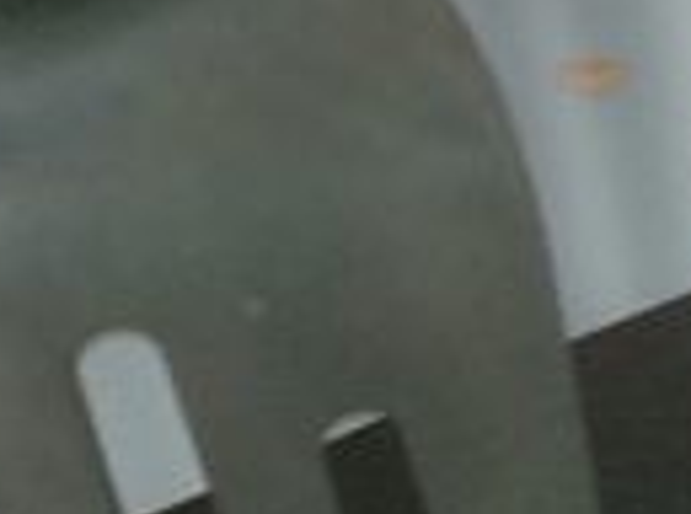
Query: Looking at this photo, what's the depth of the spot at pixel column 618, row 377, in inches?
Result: Approx. 12.2 in.
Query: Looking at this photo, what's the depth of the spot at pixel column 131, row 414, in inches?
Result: Approx. 7.5 in.
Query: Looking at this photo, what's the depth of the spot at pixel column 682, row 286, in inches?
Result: Approx. 7.6 in.
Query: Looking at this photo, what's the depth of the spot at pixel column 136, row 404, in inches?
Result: Approx. 7.4 in.
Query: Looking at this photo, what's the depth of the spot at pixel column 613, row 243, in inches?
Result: Approx. 7.4 in.
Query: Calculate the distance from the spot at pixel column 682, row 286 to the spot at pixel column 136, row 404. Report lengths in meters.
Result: Approx. 0.064 m.
